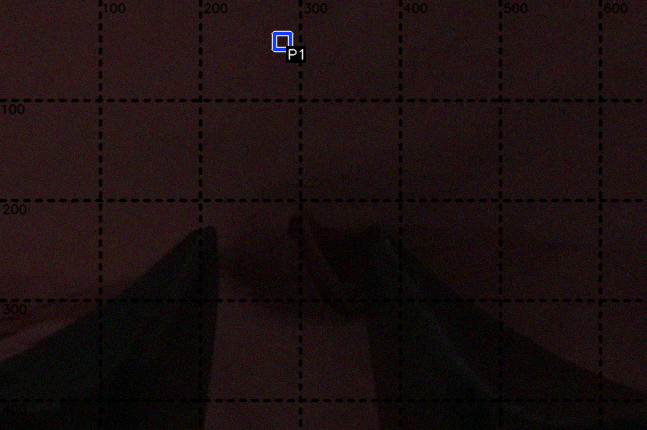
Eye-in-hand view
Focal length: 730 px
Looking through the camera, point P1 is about 144 millimetres away.
